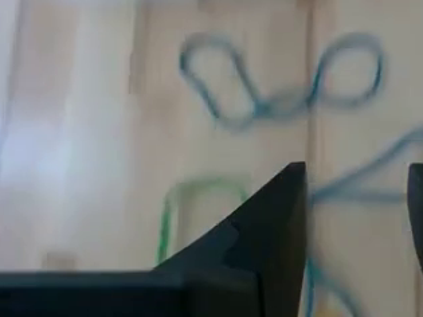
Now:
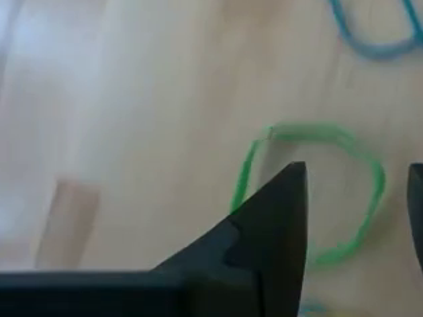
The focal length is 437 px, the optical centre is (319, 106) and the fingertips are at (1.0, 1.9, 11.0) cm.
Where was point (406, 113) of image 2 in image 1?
[259, 158]
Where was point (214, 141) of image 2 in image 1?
[143, 204]
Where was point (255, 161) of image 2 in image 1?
[173, 212]
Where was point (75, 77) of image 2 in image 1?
[50, 173]
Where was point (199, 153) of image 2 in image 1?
[135, 215]
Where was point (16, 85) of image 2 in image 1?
[9, 186]
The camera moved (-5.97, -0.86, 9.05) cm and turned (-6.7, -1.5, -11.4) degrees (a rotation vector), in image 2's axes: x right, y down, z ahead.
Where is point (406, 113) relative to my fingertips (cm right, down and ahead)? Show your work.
Match in image 1: (259, 158)
Lens distortion: small
With the camera's turn undone = (259, 158) rotated by (6.7, 1.5, 11.4) degrees = (267, 95)
Shift in x = 267 - 406 = -139 px
Pixels from centre = 267 - 319 = -52 px
Depth = (focal length * move right - pixels from centre * move ahead) / shift = (437 * (-5.97) - (-52) * 9.05) / (-139) = (-2608.89 - (-470.6)) / (-139) = -2138.29 / (-139) = 15.4 cm
Right of the camera = (x - centre x) * depth / focal length = (406 - 319) * 15.4 / 437 = 3.1 cm
Down from the camera = (y - centre y) * depth / focal length = (113 - 106) * 15.4 / 437 = 0.2 cm
Offset = (right, down, depth) - fingertips = (3.1, 0.2, 15.4) - (1.0, 1.9, 11.0) = (2.1, -1.7, 4.4) cm
Between the fingers? no
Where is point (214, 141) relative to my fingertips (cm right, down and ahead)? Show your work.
Match in image 1: (143, 204)
Lens distortion: small
With the camera's turn undone = (143, 204) rotated by (6.7, 1.5, 11.4) degrees = (148, 117)
Shift in x = 148 - 214 = -66 px
Pixels from centre = 148 - 319 = -171 px
Depth = (focal length * move right - pixels from centre * move ahead) / shift = (437 * (-5.97) - (-171) * 9.05) / (-66) = (-2608.89 - (-1547.55)) / (-66) = -1061.34 / (-66) = 16.1 cm
Right of the camera = (x - centre x) * depth / focal length = (214 - 319) * 16.1 / 437 = -3.9 cm
Down from the camera = (y - centre y) * depth / focal length = (141 - 106) * 16.1 / 437 = 1.3 cm
Offset = (right, down, depth) - fingertips = (-3.9, 1.3, 16.1) - (1.0, 1.9, 11.0) = (-4.9, -0.6, 5.1) cm
Between the fingers? no
